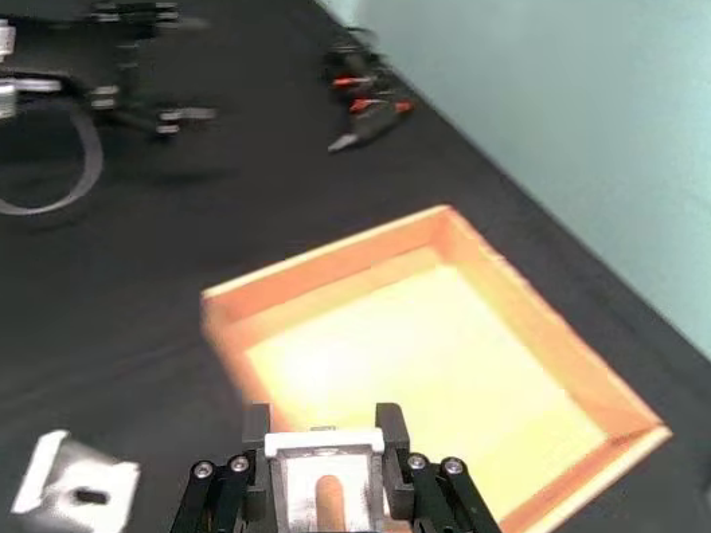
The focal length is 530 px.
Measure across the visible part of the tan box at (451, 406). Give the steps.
Actual span ≈ 20.2 cm
Edges: (303, 255), (562, 520)
Span in pixels = √((562 - 303)² + (520 - 255)²) = 371 px
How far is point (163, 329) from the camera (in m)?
0.34
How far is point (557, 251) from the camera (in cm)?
44.6
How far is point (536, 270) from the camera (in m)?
0.43
